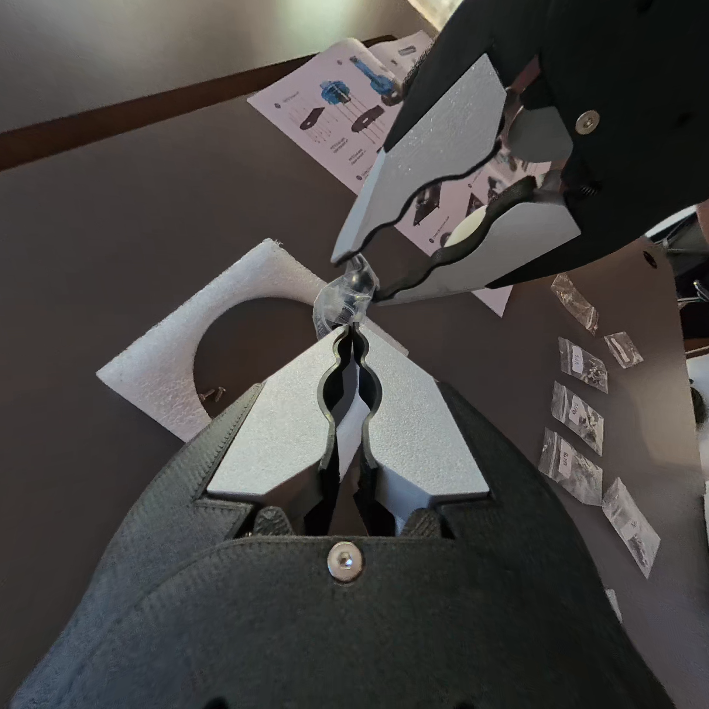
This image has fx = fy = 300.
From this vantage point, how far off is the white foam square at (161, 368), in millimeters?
134 mm
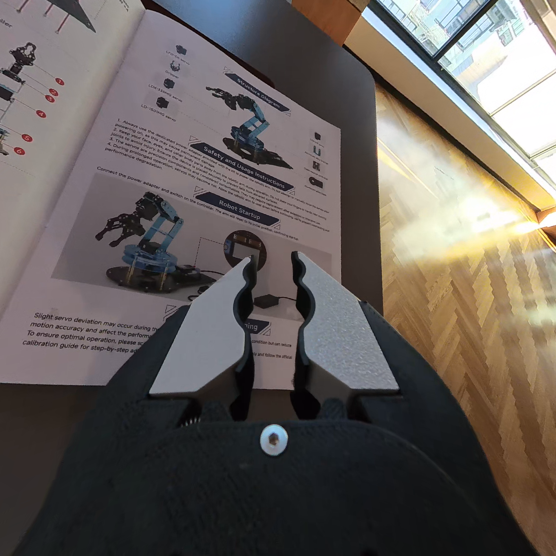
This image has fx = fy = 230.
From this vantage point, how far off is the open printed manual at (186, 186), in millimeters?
170 mm
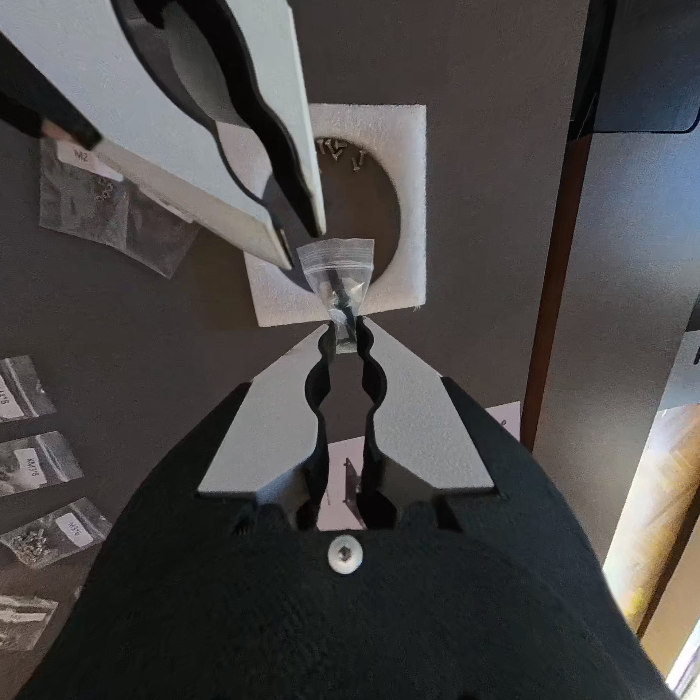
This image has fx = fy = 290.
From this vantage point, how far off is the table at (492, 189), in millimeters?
206 mm
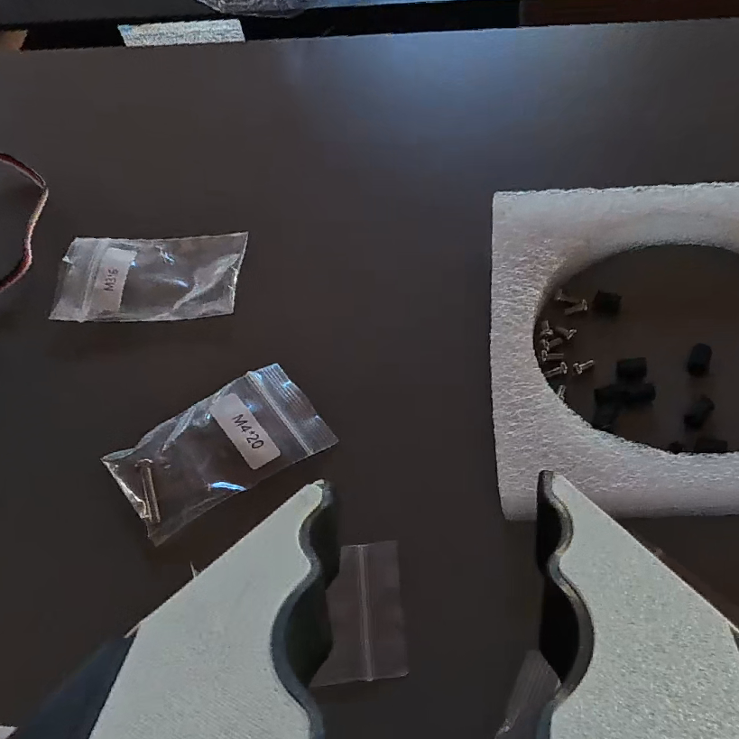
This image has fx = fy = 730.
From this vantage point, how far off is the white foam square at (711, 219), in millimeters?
246 mm
